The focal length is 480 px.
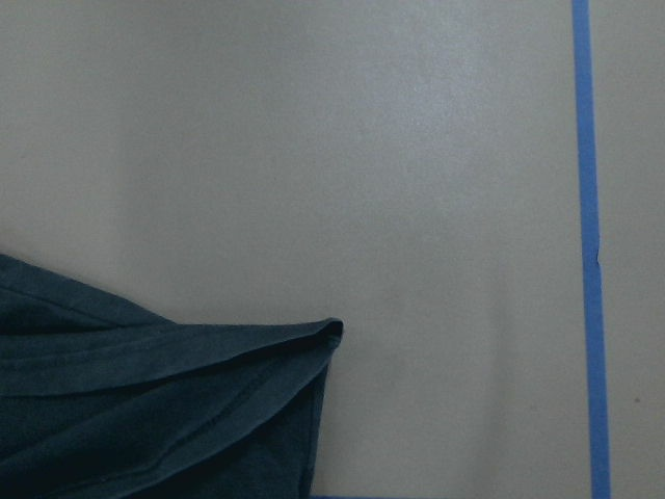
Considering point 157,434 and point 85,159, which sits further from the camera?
point 85,159

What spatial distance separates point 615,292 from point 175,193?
250 mm

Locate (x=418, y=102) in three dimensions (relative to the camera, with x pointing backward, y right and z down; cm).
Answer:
(-27.9, 4.9, -8.4)

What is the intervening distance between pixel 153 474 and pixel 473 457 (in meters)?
0.162

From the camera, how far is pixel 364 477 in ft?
0.821

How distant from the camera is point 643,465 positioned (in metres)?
0.249

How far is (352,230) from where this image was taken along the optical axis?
26.9cm

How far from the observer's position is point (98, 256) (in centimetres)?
26.9

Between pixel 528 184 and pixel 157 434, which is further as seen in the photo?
pixel 528 184

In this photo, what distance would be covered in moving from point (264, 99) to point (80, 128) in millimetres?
109

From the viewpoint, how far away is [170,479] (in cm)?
23.6

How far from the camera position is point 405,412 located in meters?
0.254

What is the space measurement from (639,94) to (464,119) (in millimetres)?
103

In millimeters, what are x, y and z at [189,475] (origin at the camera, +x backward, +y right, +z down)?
(-238, -71, 113)

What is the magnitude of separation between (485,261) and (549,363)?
63 mm

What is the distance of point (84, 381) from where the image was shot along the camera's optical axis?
0.250 meters

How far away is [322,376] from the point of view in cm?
25.5

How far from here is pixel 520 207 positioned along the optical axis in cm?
26.9

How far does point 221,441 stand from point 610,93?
0.287 m

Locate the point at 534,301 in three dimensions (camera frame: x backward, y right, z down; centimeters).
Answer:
(-26.1, 10.9, 2.9)
